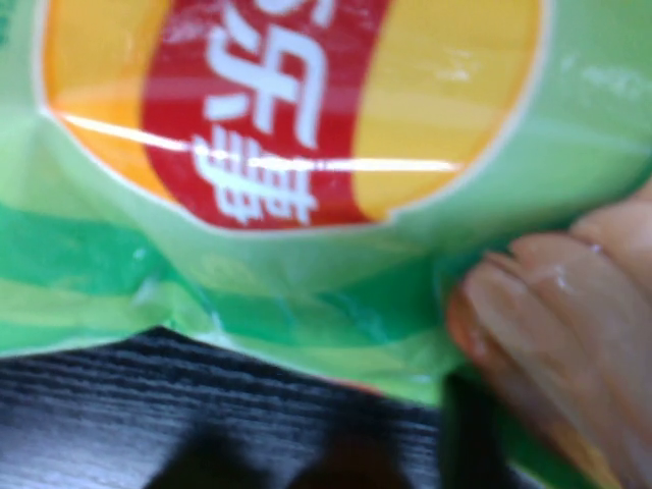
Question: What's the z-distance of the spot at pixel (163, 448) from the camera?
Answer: 6.4 inches.

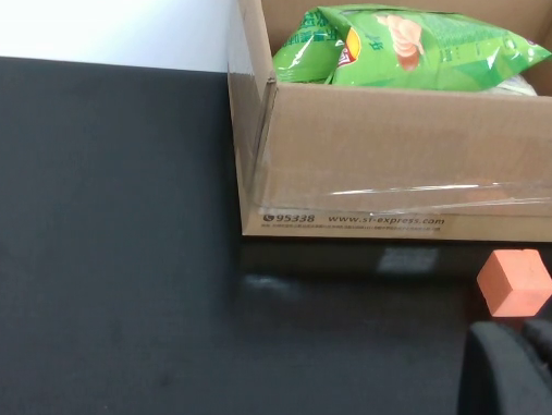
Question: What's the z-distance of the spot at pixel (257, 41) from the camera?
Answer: 18.2 inches.

